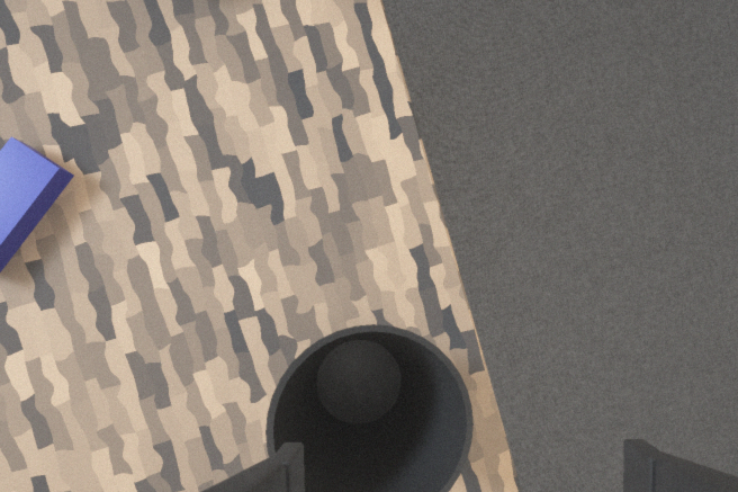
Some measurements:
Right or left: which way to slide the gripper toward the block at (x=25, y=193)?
left
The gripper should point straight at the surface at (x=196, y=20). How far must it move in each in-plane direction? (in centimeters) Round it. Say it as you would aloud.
left by fifteen centimetres and up by twenty-two centimetres
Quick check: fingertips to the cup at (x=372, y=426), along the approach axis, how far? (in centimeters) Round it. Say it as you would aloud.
fifteen centimetres
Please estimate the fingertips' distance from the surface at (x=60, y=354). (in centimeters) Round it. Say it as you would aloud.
twenty-seven centimetres
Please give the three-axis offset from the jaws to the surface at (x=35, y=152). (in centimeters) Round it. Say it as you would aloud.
left by twenty-three centimetres, up by thirteen centimetres and forward by twelve centimetres
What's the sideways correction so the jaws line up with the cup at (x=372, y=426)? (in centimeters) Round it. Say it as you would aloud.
left by four centimetres
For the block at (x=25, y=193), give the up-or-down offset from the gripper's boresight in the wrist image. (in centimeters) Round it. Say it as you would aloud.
up by eleven centimetres
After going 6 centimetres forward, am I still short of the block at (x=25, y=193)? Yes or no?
yes
